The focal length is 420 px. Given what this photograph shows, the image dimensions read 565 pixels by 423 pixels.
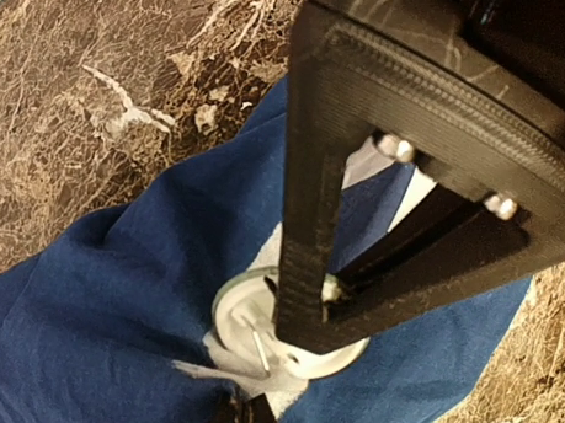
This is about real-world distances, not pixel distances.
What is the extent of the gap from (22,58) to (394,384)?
0.283 metres

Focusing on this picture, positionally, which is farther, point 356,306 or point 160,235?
point 160,235

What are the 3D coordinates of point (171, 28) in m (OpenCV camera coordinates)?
(-0.062, -0.105, 0.221)

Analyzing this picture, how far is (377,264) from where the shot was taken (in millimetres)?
100

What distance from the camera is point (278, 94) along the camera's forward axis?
21.0 centimetres

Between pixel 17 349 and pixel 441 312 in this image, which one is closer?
pixel 17 349

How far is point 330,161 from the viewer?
63 mm

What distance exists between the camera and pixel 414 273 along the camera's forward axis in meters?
0.087

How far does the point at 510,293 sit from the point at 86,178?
24.1 centimetres

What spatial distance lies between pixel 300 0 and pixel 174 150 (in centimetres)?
11.4

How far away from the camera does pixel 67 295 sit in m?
0.143

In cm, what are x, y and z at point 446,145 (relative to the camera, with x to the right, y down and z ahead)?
(2.3, -0.9, 5.6)

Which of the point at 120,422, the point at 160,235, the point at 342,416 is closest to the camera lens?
the point at 120,422

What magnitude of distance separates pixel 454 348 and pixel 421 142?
0.576 ft

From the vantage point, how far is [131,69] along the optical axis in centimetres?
21.9

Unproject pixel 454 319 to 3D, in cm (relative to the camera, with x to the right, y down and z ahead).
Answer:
(8.8, 5.5, 19.9)

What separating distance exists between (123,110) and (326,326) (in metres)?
0.177

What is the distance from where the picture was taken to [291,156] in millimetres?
65

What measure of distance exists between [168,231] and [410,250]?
9.8 cm

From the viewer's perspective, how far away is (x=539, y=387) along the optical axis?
217mm

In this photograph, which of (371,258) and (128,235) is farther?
(128,235)

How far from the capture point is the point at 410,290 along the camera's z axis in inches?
3.34

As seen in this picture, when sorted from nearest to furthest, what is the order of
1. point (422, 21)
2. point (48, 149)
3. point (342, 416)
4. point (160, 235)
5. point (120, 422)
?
1. point (422, 21)
2. point (120, 422)
3. point (160, 235)
4. point (342, 416)
5. point (48, 149)
